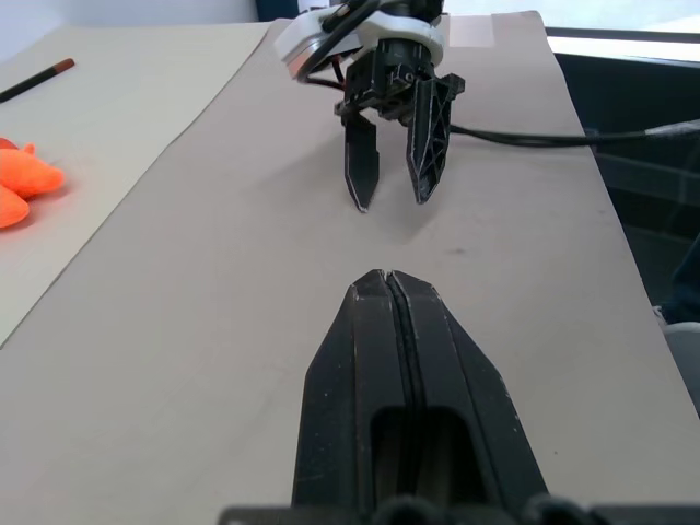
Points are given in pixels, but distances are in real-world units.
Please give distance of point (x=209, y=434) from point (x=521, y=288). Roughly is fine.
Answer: Approximately 196 mm.
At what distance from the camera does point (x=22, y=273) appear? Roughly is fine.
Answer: Approximately 314 mm.
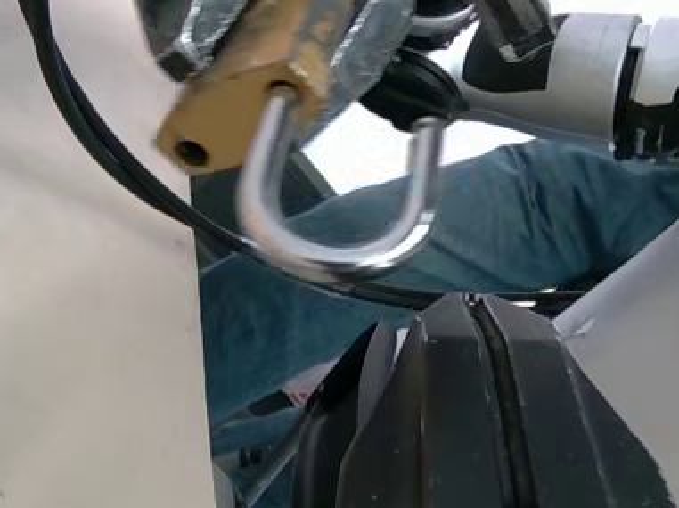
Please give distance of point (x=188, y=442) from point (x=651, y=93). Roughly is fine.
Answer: Approximately 238 mm.
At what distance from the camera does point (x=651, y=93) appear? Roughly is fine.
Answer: Approximately 298 mm.
